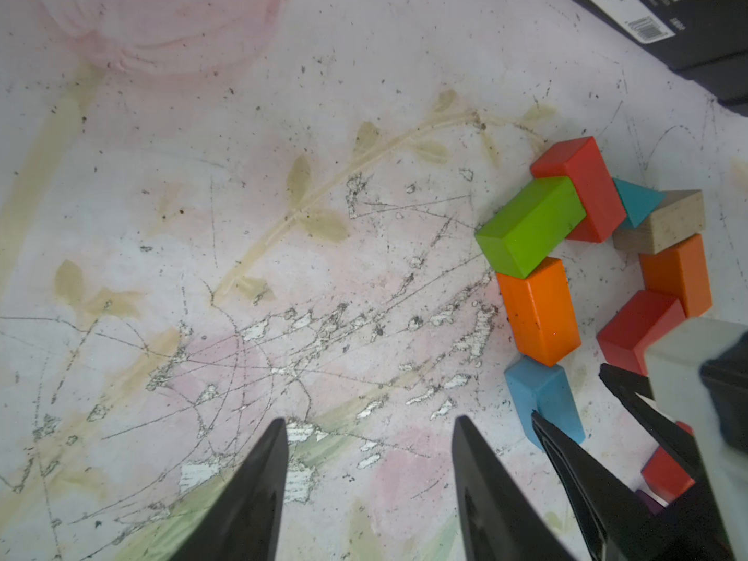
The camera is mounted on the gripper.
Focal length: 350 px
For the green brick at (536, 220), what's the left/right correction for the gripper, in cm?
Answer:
Right: 9.9 cm
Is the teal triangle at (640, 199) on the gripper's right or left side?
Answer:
Right
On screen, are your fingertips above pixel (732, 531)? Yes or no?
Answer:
Yes
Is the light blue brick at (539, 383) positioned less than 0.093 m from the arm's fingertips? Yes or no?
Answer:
No
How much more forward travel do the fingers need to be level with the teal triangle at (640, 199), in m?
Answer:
Around 0.164 m
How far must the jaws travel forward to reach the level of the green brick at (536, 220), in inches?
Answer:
Around 5.2 in
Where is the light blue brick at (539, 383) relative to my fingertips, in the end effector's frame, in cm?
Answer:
Right: 11.0 cm, then down: 9.4 cm, then forward: 10.3 cm
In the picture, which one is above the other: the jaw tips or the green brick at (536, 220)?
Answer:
The green brick at (536, 220)
